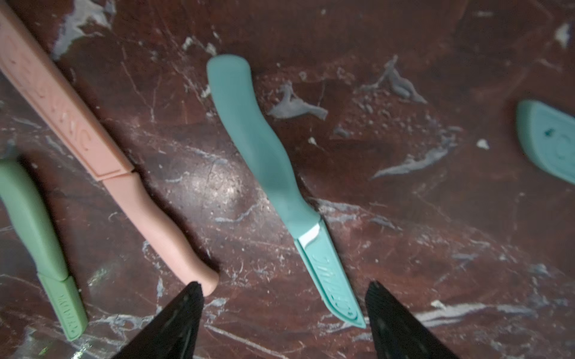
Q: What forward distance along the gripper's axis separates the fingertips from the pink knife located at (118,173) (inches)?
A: Something like 1.2 in.
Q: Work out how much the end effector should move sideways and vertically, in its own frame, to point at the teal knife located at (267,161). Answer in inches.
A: The gripper should go 0.3 in left and 2.0 in up.
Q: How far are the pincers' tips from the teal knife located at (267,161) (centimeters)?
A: roughly 5.8 cm
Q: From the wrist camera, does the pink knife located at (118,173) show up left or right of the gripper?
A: Left.
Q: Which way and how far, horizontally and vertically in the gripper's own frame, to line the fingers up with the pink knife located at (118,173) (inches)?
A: The alignment correction needed for the pink knife located at (118,173) in the tool frame is 3.4 in left and 1.7 in up.
